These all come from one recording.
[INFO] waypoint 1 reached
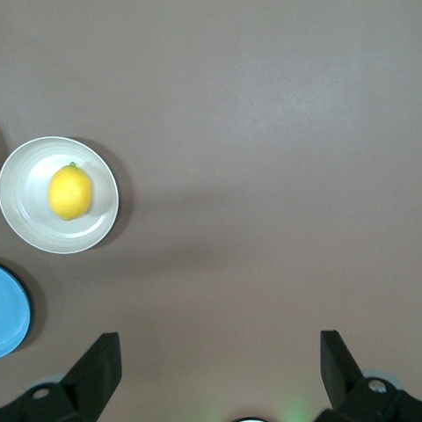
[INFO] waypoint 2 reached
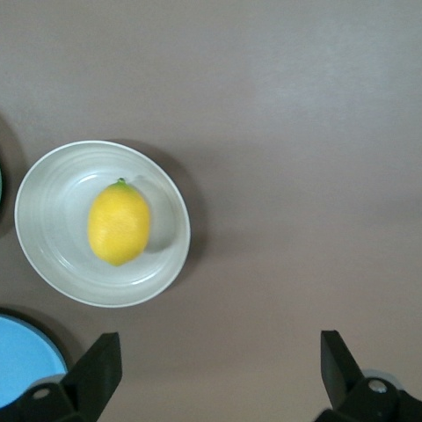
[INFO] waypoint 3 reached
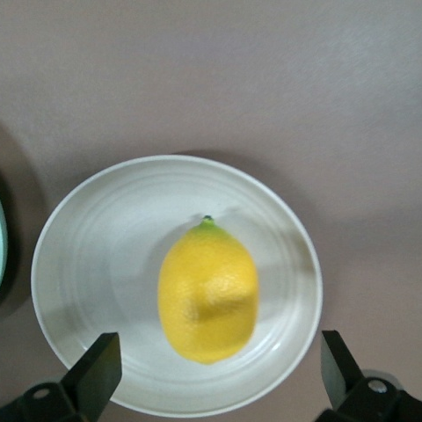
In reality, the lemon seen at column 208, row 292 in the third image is 6.0 cm wide.
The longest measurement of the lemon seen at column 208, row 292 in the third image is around 9.1 cm.
